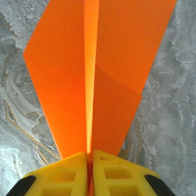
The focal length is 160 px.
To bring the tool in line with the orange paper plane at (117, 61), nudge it right.
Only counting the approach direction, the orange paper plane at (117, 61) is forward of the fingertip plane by 4.2 cm.
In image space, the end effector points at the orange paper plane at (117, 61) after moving up.
